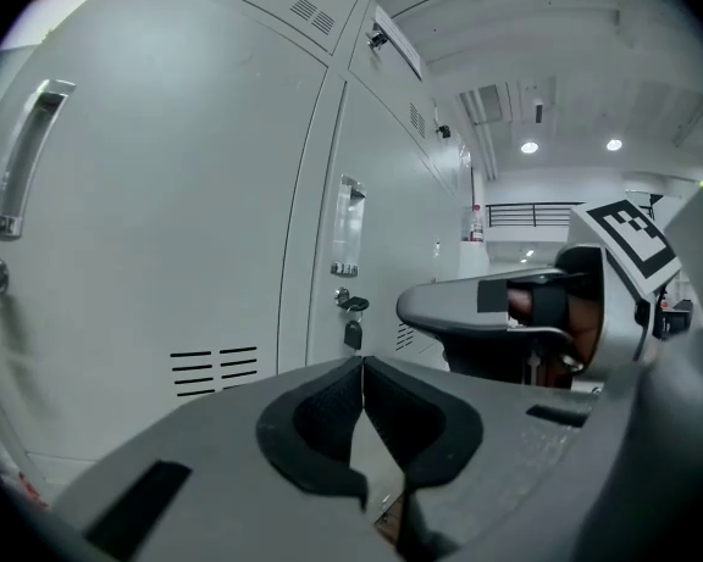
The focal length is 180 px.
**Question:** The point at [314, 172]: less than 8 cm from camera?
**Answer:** No.

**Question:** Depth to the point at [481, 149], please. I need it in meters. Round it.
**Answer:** Approximately 3.84 m.

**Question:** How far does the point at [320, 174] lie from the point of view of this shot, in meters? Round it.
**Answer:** Approximately 0.16 m.

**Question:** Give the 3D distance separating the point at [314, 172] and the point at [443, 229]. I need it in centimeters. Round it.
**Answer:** Approximately 39 cm.

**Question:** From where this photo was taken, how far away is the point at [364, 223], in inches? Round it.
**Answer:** Approximately 8 in.

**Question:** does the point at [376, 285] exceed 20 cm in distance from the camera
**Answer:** Yes.

